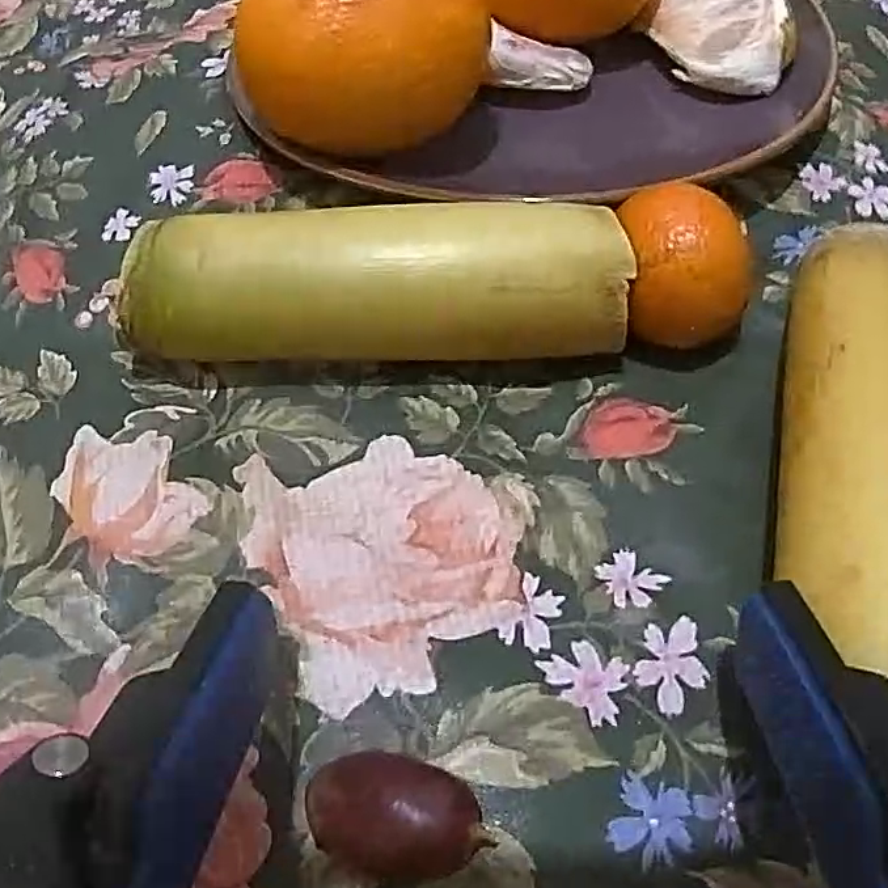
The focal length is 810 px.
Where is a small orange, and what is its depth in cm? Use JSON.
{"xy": [694, 278], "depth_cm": 16.3}
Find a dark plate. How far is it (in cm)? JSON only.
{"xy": [614, 136], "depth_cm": 22.2}
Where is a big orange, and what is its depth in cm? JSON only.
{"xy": [360, 24], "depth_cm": 17.1}
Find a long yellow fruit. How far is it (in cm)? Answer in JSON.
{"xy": [876, 485], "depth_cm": 12.4}
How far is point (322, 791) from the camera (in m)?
0.11
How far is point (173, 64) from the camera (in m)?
0.24
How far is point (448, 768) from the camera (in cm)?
12.0
